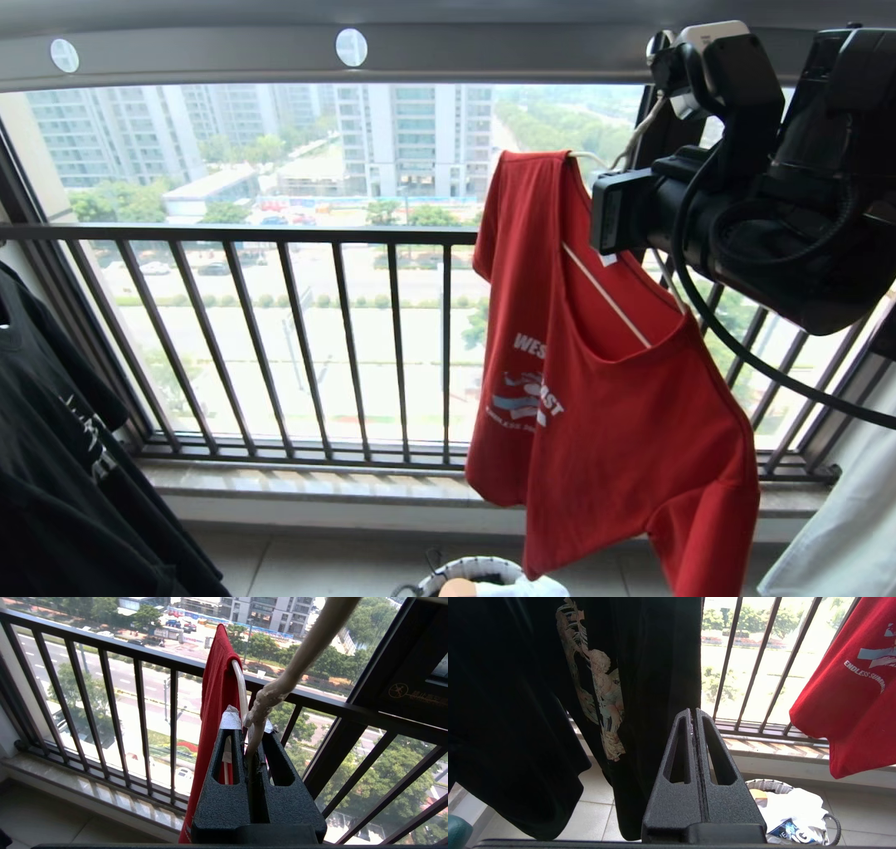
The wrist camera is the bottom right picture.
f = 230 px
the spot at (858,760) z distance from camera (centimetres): 49.6
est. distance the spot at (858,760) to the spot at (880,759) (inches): 1.5
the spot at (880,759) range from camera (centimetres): 46.4
